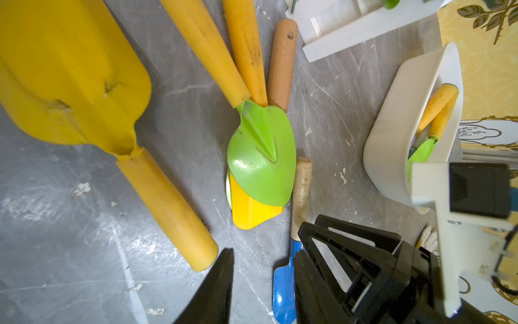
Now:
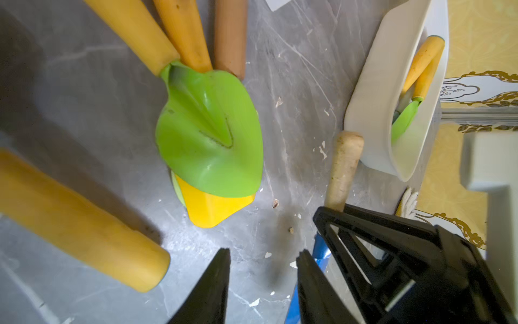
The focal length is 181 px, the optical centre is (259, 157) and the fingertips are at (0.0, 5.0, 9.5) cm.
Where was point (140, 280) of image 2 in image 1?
[197, 259]
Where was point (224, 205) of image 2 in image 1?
[260, 212]
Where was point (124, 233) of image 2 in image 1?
[195, 218]
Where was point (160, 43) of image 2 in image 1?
[241, 87]
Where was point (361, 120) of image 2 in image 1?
[378, 152]
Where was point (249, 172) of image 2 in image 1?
[284, 185]
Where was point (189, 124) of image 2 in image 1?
[250, 142]
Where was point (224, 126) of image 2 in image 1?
[272, 146]
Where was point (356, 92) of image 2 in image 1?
[374, 127]
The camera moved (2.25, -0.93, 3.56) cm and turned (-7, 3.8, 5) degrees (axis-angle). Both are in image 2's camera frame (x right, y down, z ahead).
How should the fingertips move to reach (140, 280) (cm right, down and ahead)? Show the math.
Same point in image 1: (197, 259)
Lens distortion: small
Without the rotation = (197, 259) rotated by (7, -3.8, -5) degrees = (195, 239)
Shift in x = 195 - 140 = 55 px
Pixels from centre = 195 - 259 = -64 px
Depth = (focal length × move right - pixels from centre × move ahead) / shift = (181 × 2.25 - (-64) × 3.56) / 55 = (407.25 - (-227.84)) / 55 = 635.09 / 55 = 11.5 cm
Right of the camera ≈ -7.6 cm
Down from the camera ≈ 7.3 cm
From the fingertips = (right, down, depth) - fingertips = (-7.6, 7.3, 11.5) - (0.0, 5.0, 9.5) = (-7.6, 2.3, 2.0) cm
If I closed now, would that point be between the fingertips? no
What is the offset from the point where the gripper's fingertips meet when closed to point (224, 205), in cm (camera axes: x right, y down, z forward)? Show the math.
Same point in image 1: (260, 212)
Lens distortion: small
Without the rotation = (260, 212) rotated by (7, -3.8, -5) degrees = (252, 189)
Shift in x = 252 - 224 = 28 px
Pixels from centre = 252 - 259 = -7 px
Depth = (focal length × move right - pixels from centre × move ahead) / shift = (181 × 2.25 - (-7) × 3.56) / 28 = (407.25 - (-24.92)) / 28 = 432.17 / 28 = 15.4 cm
Right of the camera ≈ -3.0 cm
Down from the camera ≈ 3.9 cm
From the fingertips = (right, down, depth) - fingertips = (-3.0, 3.9, 15.4) - (0.0, 5.0, 9.5) = (-3.0, -1.1, 5.9) cm
If I closed now, would that point be between the fingertips? no
